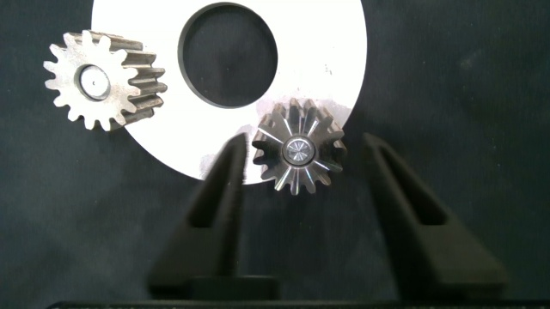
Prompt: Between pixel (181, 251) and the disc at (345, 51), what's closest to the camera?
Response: Pixel (181, 251).

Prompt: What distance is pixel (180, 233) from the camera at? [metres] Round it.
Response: Roughly 0.07 m.

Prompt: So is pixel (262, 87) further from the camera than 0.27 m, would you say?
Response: No.

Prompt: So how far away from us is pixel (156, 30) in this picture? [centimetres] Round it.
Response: Roughly 14 cm.

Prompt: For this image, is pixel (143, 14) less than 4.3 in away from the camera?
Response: No.

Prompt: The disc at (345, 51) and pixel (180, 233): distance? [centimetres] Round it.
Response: Roughly 11 cm.

